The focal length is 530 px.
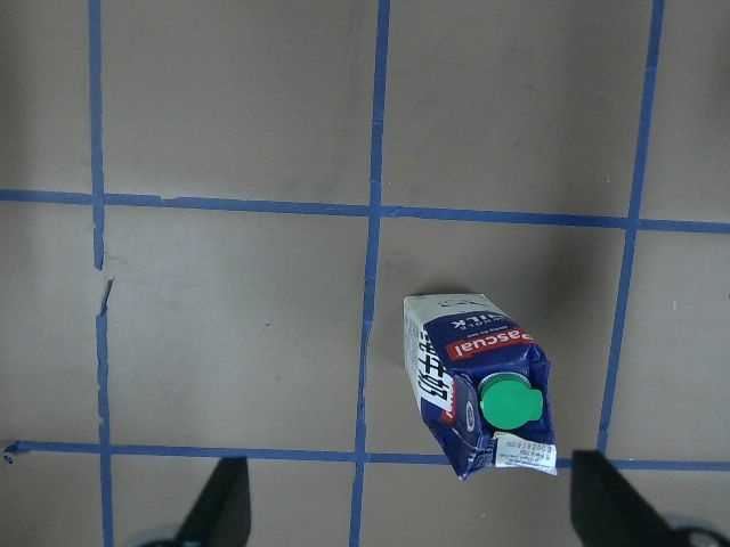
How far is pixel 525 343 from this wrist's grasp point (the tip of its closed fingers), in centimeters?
18.3

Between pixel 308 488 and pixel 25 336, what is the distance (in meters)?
0.300

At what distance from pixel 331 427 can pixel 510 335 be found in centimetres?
24.6

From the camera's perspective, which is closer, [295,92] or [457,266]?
[295,92]

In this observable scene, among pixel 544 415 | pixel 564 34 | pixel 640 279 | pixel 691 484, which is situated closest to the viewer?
pixel 544 415

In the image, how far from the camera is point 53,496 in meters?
0.514

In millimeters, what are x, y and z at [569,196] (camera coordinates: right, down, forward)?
(184, -70, 482)

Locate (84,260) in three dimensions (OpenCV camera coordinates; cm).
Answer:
(-25.3, -1.2, 47.5)

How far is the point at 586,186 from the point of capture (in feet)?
1.576

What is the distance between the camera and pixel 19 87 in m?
0.449

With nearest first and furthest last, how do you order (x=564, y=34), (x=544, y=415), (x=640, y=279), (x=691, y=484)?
(x=544, y=415) < (x=564, y=34) < (x=640, y=279) < (x=691, y=484)

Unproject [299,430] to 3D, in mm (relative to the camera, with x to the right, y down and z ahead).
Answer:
(-65, 151, 511)

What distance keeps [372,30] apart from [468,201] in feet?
0.553

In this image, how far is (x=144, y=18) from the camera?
0.443 metres

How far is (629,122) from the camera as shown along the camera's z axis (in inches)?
18.58

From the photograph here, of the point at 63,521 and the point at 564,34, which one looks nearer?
the point at 564,34

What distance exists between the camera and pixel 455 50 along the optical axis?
45.6 cm

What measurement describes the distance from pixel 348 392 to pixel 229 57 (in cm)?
31.8

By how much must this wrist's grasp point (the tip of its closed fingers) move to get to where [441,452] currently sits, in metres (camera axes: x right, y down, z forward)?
(0.061, 0.119, 0.361)

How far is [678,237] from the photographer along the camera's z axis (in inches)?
19.35

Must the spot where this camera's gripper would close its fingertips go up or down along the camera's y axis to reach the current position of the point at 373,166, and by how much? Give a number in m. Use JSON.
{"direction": "up", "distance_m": 0.152}

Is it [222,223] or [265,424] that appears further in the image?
[265,424]

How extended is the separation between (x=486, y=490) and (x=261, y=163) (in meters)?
0.383

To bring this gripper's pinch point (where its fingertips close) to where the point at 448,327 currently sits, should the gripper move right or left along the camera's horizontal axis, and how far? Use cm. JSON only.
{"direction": "right", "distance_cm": 4.4}

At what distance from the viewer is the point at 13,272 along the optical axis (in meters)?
0.475

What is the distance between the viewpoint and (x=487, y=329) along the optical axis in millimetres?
342

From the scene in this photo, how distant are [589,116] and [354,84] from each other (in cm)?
21.0
